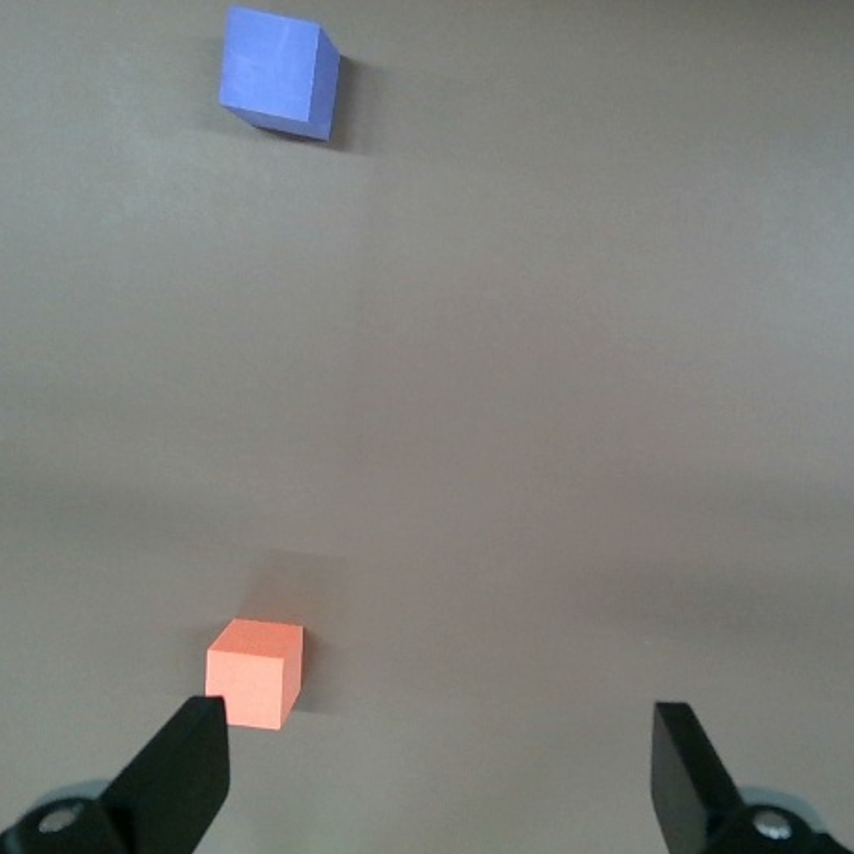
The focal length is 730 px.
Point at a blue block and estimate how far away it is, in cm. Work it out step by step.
Pixel: (279, 75)
Edges: (222, 61), (334, 84)
Apparent size = sqrt((334 - 222)**2 + (84 - 61)**2) = 114 px
Real size ~ 7.3 cm
Depth = focal length * real size / apparent size = 730 * 7.3 / 114 = 46.7 cm
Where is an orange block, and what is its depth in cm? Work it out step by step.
Pixel: (255, 658)
Edges: (247, 725), (258, 621)
Apparent size = sqrt((258 - 247)**2 + (725 - 621)**2) = 105 px
Real size ~ 8.3 cm
Depth = focal length * real size / apparent size = 730 * 8.3 / 105 = 57.7 cm
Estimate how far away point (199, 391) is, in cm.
57.2
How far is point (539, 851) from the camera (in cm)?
66.3
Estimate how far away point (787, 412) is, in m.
0.575
